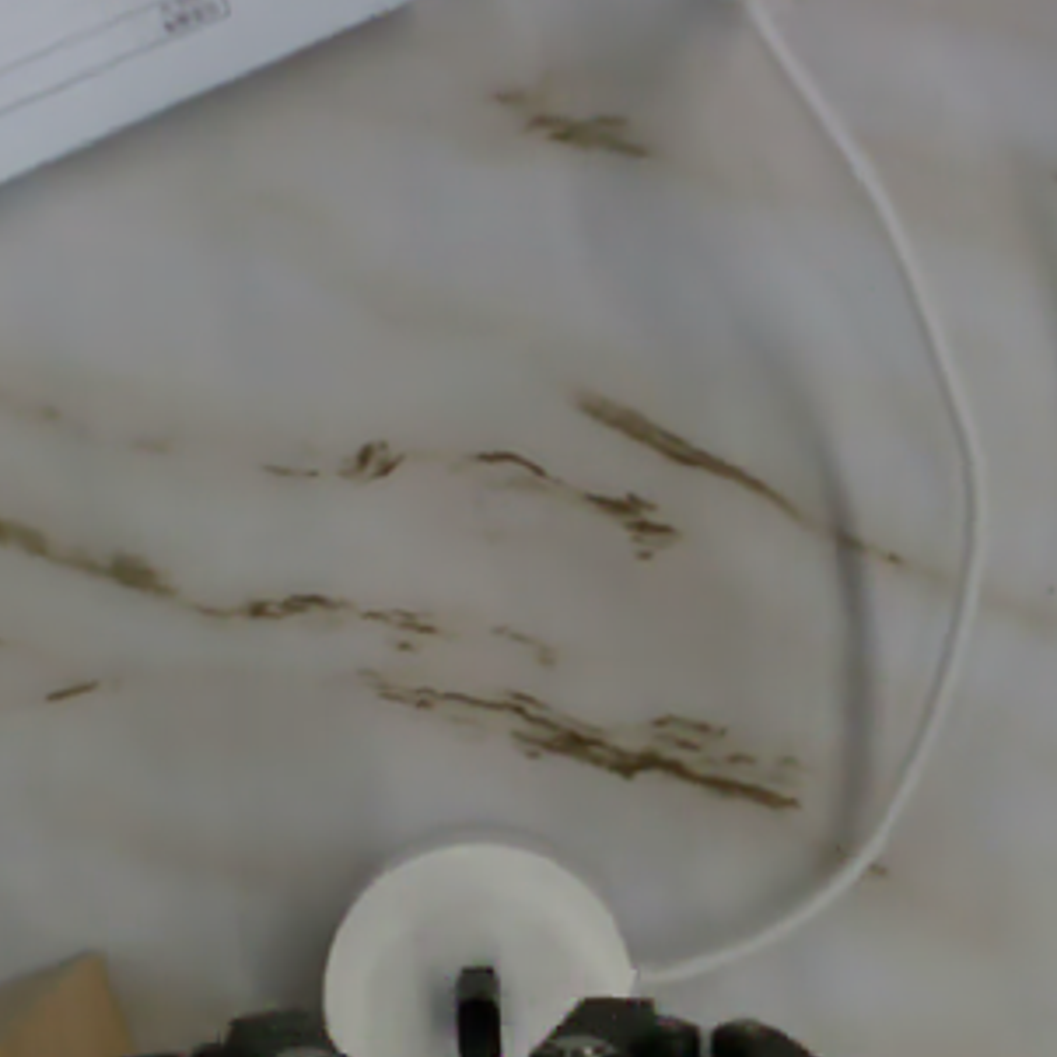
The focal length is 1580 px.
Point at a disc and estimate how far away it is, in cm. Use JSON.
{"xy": [481, 904], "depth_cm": 30.3}
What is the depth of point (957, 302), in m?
0.313
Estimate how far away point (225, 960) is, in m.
0.325
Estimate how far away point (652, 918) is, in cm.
32.2
